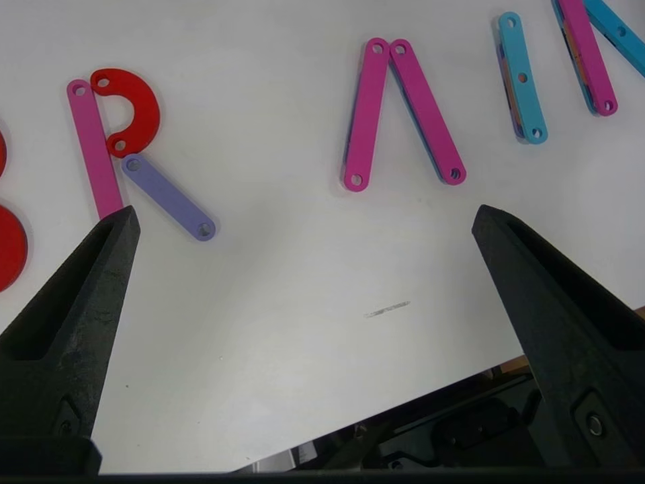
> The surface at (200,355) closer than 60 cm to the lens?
yes
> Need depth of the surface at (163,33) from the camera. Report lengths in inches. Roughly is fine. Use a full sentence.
The estimated depth of the surface at (163,33) from the camera is 13 in.
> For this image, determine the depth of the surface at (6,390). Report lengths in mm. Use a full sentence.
In camera coordinates, the surface at (6,390) has a depth of 66 mm.
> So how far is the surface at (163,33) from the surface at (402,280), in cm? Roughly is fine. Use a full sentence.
The distance of the surface at (163,33) from the surface at (402,280) is about 28 cm.
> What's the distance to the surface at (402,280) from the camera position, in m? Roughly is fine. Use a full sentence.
Along the camera's viewing axis, the surface at (402,280) is 0.36 m out.
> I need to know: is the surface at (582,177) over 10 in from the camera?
yes
